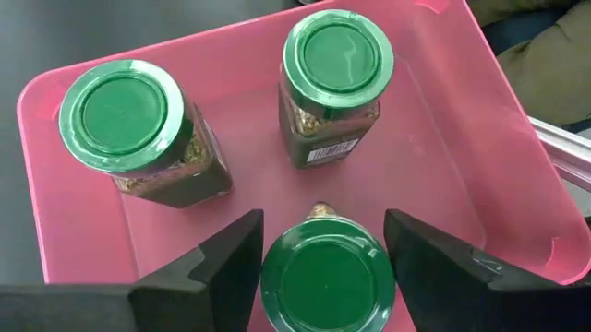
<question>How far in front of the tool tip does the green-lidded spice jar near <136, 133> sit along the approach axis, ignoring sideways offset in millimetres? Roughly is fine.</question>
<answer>Roughly 10 millimetres</answer>
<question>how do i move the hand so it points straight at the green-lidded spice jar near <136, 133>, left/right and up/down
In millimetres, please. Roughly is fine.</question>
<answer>Left: 70 millimetres / up: 30 millimetres</answer>
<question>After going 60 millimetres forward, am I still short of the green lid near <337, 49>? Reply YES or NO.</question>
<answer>NO</answer>
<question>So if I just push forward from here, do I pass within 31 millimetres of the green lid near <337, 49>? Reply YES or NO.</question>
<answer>NO</answer>
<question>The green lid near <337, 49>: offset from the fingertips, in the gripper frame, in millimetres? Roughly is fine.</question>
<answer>Right: 5 millimetres / up: 60 millimetres / forward: 31 millimetres</answer>
